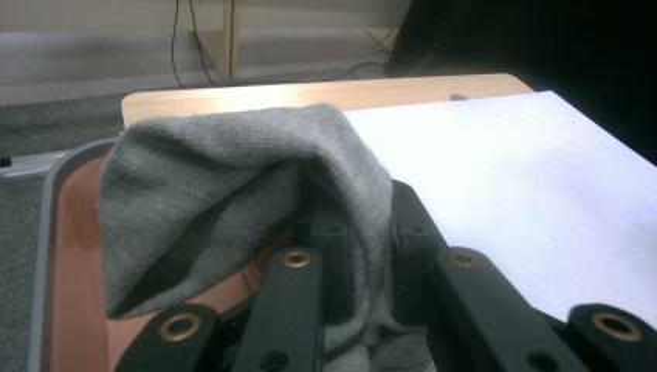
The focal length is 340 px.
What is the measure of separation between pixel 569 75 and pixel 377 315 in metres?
1.39

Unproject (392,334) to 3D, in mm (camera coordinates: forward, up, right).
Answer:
(87, -38, 17)

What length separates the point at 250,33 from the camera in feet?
5.38

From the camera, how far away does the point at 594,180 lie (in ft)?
1.69

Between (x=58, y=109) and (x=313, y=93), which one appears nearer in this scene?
(x=313, y=93)

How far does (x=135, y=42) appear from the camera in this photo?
1480 mm

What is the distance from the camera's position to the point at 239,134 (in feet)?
0.28

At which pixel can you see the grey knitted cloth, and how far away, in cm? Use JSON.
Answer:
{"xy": [233, 194], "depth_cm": 9.6}

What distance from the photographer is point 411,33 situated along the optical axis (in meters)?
1.55

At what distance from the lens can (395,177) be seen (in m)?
0.41

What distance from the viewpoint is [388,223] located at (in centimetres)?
8.9

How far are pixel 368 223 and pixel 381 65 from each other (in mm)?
2113

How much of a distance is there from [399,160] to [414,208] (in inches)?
13.59

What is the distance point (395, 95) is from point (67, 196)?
1.586ft

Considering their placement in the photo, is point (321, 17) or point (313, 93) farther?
point (321, 17)

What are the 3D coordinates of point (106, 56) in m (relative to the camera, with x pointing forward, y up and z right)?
(1.403, 0.545, -0.938)

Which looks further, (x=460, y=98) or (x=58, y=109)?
(x=58, y=109)

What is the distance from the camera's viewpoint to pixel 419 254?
0.08m
